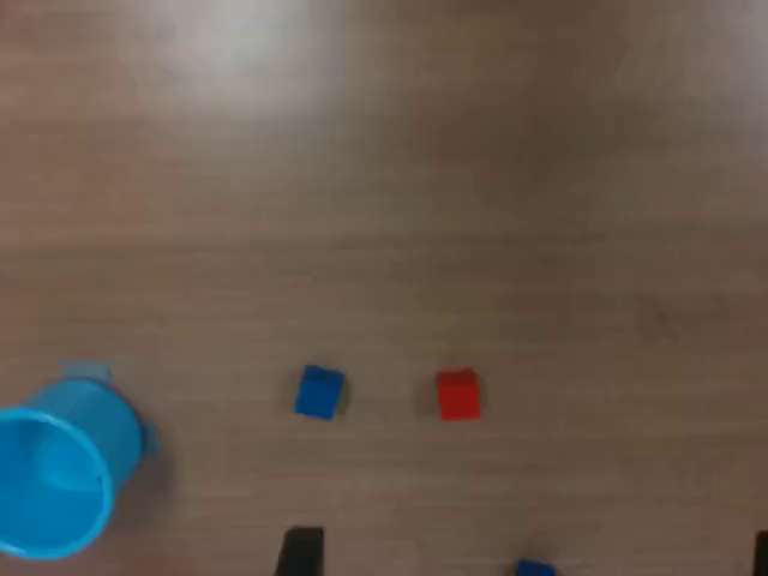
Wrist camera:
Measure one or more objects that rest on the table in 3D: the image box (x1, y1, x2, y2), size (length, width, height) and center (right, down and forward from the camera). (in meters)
1. red cube: [437, 368, 481, 421]; [0.025, 0.024, 0.027]; [0.048, 0.068, 0.477] m
2. blue cube: [294, 365, 346, 420]; [0.027, 0.025, 0.028]; [-0.042, 0.068, 0.480] m

